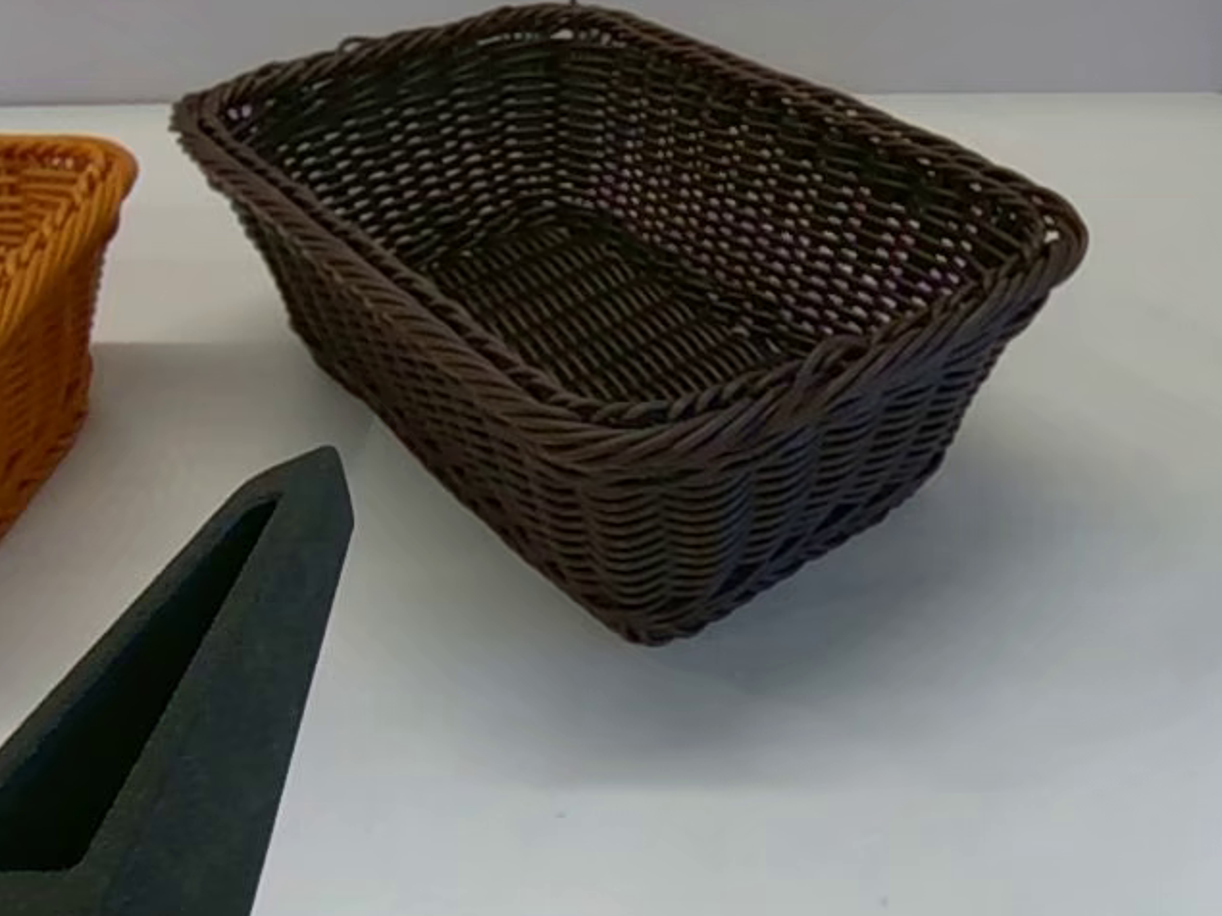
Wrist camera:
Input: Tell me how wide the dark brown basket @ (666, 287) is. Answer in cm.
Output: Probably around 19.6 centimeters.
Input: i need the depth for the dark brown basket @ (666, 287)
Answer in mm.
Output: 524 millimeters, roughly.
